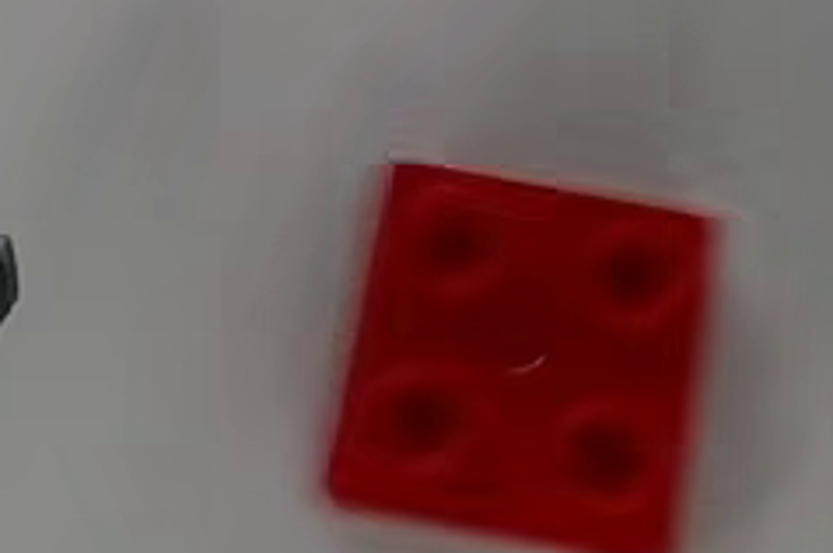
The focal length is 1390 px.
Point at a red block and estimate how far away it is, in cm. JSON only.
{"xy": [533, 320], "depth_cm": 12.0}
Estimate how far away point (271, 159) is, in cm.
13.8
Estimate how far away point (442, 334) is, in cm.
12.0
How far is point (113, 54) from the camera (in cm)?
14.2
